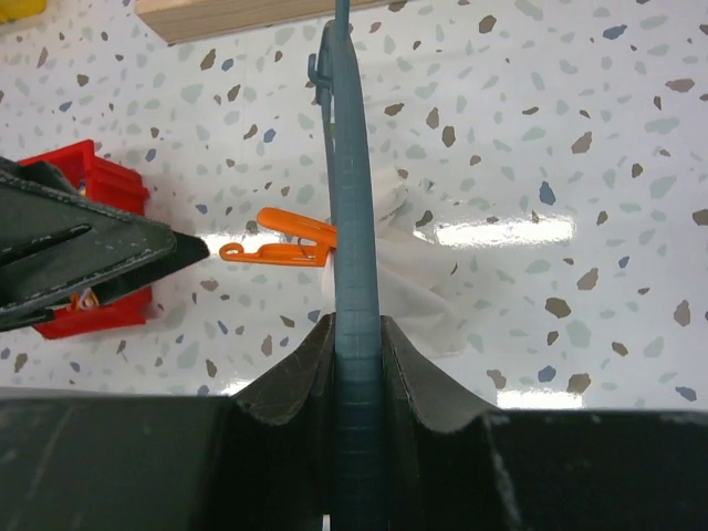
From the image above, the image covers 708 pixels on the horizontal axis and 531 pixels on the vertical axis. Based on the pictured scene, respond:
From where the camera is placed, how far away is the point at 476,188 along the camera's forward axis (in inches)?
15.69

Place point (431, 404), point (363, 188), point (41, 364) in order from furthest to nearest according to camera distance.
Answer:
point (41, 364) > point (363, 188) > point (431, 404)

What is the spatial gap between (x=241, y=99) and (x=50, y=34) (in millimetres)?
294

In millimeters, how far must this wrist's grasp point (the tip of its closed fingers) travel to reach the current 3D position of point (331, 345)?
38

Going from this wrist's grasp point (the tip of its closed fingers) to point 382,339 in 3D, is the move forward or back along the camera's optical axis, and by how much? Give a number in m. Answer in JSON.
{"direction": "back", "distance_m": 0.034}

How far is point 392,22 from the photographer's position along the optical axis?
0.432m

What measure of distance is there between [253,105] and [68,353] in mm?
351

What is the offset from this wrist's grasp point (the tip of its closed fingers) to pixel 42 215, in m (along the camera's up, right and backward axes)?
(0.043, -0.137, -0.036)

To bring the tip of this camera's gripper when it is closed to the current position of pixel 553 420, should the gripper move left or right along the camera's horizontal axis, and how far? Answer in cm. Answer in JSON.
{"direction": "right", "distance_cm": 1.6}

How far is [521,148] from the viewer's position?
0.392 meters

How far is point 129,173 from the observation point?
466mm

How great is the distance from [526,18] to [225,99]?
0.313 meters

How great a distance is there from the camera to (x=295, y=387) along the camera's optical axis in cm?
8.4

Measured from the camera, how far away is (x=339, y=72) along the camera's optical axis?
15.5 cm

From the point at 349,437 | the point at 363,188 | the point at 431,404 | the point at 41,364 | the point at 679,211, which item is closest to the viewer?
the point at 431,404

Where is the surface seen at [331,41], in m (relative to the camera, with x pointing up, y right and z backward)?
(0.091, -0.012, -0.171)

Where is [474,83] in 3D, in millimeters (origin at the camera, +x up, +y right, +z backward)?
(177, 105, -407)

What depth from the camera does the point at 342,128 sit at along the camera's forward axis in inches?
5.33

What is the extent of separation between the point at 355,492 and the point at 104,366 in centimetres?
48.2

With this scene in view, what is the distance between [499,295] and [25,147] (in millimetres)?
587

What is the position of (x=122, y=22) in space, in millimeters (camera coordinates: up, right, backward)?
(298, -288, -514)

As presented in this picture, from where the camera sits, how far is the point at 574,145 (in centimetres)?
38.1

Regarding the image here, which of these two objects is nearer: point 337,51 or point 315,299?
point 337,51

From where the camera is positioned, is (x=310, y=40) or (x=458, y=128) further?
(x=310, y=40)

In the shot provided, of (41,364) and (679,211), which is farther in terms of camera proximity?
(41,364)

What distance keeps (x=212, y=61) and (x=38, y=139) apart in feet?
0.821

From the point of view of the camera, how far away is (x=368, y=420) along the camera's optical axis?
0.331 ft
